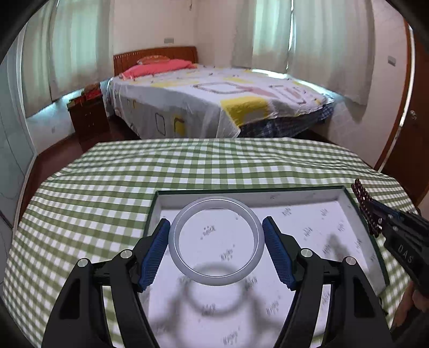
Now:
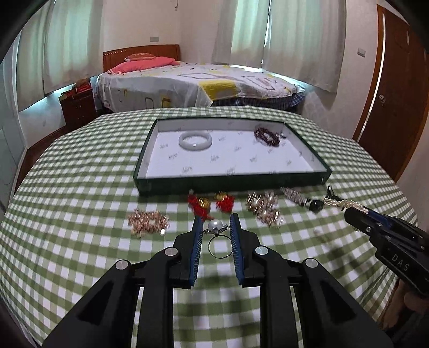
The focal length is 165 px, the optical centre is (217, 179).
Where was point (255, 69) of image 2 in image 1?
[280, 74]
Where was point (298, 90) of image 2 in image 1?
[327, 100]
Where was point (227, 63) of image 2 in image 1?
[248, 67]
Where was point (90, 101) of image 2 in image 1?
[100, 107]
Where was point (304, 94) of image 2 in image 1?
[333, 105]
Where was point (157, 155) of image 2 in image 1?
[163, 270]
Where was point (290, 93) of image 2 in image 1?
[321, 106]
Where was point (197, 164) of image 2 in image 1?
[225, 297]
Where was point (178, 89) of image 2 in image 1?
[194, 108]
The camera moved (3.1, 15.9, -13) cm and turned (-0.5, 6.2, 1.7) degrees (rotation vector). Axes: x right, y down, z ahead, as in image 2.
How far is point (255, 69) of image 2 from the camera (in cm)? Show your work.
Match in image 1: (280, 74)
Lens distortion: too large to triangulate
Depth ≈ 162.8 cm
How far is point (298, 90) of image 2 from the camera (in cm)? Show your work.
Match in image 1: (327, 100)
Lens distortion: too large to triangulate
Depth ≈ 135.6 cm
